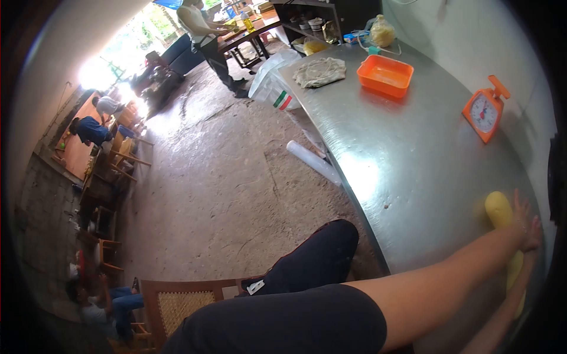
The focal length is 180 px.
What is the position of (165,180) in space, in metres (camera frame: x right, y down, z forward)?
(-1.375, 0.029, 1.796)

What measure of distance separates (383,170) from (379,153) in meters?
0.043

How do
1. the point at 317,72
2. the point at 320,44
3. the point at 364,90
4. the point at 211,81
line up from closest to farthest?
the point at 364,90 < the point at 317,72 < the point at 320,44 < the point at 211,81

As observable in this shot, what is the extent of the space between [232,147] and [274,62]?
0.961 m

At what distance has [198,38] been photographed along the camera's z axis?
129.4 cm

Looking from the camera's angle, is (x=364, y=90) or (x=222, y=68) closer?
(x=364, y=90)

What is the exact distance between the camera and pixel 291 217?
118.5 cm

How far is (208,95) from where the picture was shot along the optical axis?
239.4 centimetres

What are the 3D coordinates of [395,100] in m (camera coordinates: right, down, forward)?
(0.311, -0.214, 0.403)

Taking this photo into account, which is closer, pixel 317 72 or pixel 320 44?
pixel 317 72

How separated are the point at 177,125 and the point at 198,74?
1.597m

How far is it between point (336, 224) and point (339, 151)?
30.3cm

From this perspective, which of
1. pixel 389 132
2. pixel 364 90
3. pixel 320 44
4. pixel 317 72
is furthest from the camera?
pixel 320 44

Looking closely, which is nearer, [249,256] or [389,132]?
[389,132]

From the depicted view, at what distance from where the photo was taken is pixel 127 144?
209.6 centimetres

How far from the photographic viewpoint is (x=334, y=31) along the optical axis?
701 mm

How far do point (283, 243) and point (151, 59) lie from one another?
13.681 feet

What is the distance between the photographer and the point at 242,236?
121.3cm

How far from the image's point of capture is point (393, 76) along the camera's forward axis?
16.49 inches

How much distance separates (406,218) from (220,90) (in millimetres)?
2744

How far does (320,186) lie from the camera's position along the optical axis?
121.5 cm

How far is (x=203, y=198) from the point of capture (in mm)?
1489

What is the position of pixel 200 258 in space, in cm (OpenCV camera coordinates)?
(-66.5, 64.6, 123.2)
